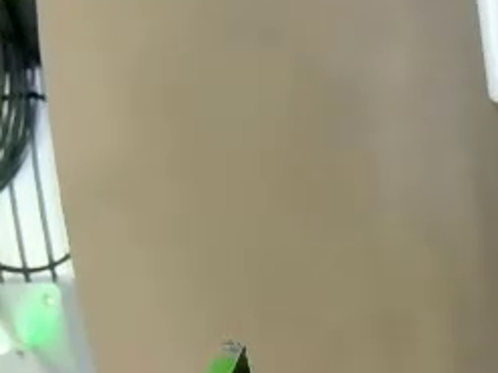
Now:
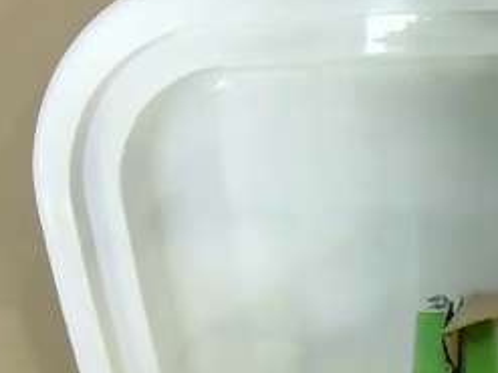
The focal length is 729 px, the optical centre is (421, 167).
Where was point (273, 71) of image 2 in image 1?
out of view
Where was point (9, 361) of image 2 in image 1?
out of view
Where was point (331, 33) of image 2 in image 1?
out of view
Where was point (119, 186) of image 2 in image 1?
out of view
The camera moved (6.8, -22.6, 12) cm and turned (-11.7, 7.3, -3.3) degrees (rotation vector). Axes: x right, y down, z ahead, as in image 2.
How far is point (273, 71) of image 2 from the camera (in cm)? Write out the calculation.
Same point in image 1: out of view, so can't triangulate
Depth by eye ≈ 14.8 cm
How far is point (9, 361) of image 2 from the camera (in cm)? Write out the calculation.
Same point in image 1: out of view, so can't triangulate
Depth by eye ≈ 18.4 cm
